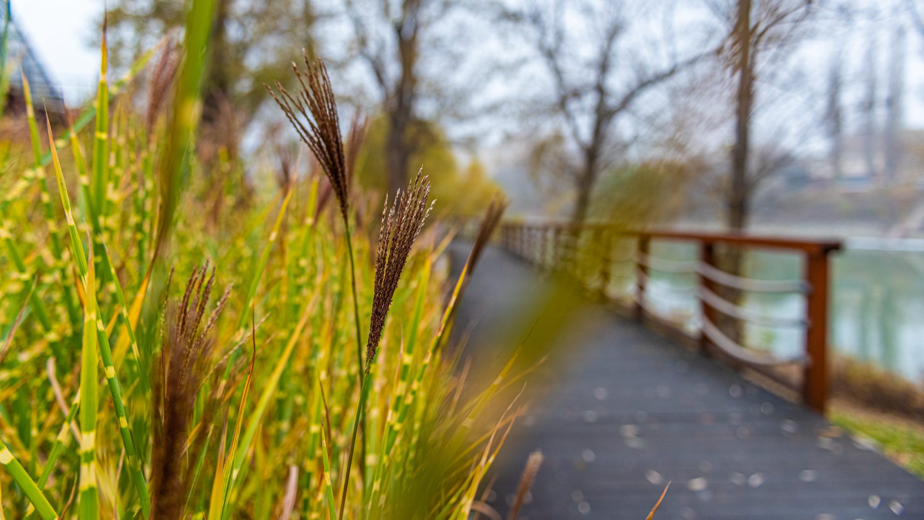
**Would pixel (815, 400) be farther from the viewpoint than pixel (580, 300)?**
Yes

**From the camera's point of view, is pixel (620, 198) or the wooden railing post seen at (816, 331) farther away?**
I think the wooden railing post seen at (816, 331).

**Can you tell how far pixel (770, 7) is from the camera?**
0.826 m or so.

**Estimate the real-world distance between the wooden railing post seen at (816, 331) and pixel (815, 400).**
Approximately 0.442 m.

